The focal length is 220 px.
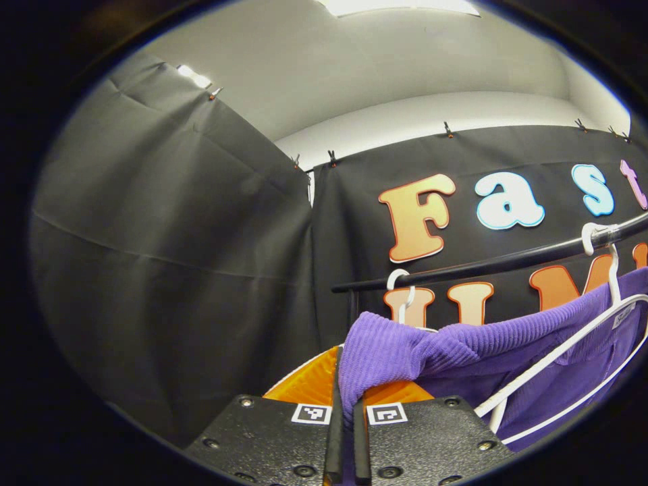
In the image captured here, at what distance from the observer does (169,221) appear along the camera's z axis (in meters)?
0.40

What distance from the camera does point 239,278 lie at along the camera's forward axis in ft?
1.90

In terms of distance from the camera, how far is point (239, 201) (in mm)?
640

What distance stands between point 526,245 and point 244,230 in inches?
34.44

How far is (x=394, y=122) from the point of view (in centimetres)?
163.8

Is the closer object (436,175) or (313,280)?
(436,175)

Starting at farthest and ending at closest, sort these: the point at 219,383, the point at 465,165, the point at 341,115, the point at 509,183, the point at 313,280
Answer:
the point at 341,115 > the point at 313,280 > the point at 465,165 > the point at 509,183 > the point at 219,383

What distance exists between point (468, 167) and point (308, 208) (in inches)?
29.89

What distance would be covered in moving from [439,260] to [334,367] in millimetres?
626

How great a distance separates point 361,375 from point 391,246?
2.269ft

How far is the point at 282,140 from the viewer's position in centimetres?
266.5

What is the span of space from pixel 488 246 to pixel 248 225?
75.8 centimetres

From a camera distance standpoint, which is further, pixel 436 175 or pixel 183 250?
pixel 436 175

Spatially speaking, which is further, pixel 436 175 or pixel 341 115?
pixel 341 115

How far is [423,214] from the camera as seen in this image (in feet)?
2.30

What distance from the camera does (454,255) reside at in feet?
1.93

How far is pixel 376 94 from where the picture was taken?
1.65 metres

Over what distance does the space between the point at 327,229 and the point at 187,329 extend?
73.2cm

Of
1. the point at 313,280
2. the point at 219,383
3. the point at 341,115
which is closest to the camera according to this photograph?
the point at 219,383

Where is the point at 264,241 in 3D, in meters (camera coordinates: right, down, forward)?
(-0.203, -0.004, 0.710)

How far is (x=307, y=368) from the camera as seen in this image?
0.10 metres

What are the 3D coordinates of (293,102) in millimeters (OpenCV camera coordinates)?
(-389, -1711, 1847)

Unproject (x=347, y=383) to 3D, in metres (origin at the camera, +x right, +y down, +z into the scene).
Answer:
(0.009, 0.079, 0.085)
